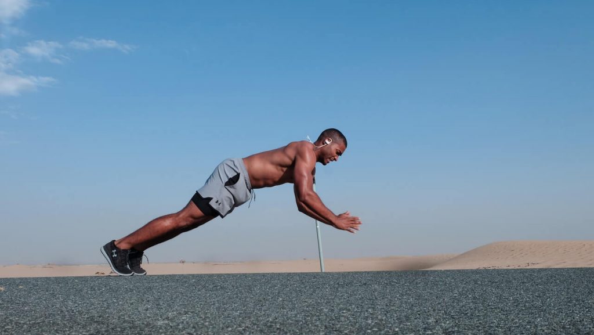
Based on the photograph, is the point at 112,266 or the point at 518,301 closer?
the point at 518,301

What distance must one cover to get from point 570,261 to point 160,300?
51.7ft

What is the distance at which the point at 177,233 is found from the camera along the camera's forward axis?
18.1 feet

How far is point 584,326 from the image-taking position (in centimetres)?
295

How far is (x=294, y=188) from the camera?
5.21m

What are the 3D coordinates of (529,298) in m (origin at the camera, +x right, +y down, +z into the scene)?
(1.66, 0.94, 4.03)

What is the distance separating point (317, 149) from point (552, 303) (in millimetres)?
2535

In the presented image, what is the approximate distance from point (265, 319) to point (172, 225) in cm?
263

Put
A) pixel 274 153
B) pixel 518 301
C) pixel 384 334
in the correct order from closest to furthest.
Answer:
1. pixel 384 334
2. pixel 518 301
3. pixel 274 153

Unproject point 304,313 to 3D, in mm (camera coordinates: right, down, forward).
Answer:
(42, 837, 3219)

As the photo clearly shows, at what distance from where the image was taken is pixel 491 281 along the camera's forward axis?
5.14m

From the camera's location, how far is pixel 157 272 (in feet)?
54.0

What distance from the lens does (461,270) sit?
658 cm

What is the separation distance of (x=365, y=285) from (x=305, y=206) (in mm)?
874

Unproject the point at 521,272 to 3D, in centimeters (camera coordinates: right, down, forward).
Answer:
(245, 114, 612)

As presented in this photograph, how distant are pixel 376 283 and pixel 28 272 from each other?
40.6ft

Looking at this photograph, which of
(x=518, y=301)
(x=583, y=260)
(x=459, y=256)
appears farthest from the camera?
(x=459, y=256)

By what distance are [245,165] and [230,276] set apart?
3.80 ft

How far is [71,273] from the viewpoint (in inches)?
627

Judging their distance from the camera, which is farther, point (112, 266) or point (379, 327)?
point (112, 266)

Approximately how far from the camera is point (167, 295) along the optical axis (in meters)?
4.11

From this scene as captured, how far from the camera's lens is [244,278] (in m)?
5.47

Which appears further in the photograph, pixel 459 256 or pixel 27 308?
pixel 459 256
